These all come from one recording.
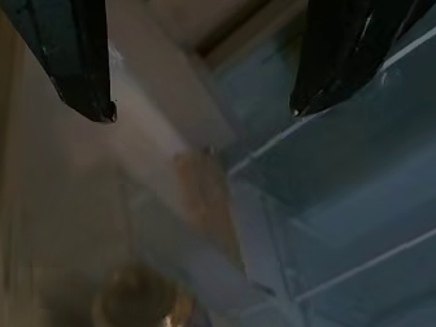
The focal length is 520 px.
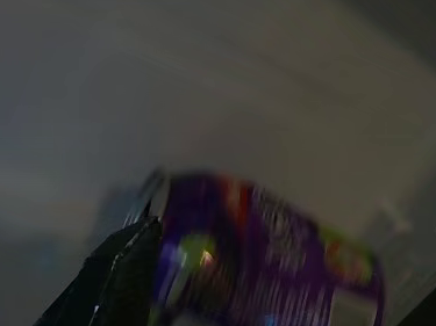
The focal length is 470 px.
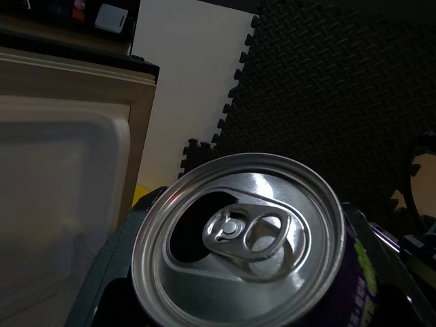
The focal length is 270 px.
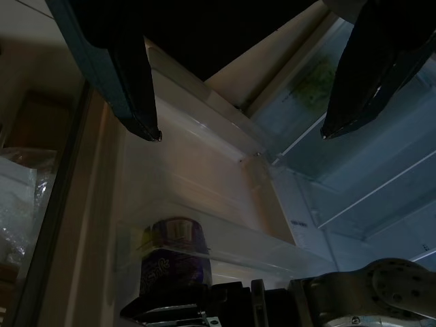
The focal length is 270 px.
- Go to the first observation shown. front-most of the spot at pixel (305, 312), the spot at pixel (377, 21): the spot at pixel (377, 21)
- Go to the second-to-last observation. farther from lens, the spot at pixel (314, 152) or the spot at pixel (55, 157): the spot at pixel (314, 152)
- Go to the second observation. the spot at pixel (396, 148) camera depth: 0.29 m
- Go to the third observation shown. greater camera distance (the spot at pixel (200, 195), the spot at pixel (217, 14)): the spot at pixel (217, 14)
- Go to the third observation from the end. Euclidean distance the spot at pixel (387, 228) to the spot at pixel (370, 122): 0.07 m
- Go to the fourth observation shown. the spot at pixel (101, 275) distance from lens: 0.25 m
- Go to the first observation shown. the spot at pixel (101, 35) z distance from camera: 0.09 m
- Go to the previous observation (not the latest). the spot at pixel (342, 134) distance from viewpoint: 0.75 m
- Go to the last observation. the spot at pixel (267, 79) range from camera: 0.91 m
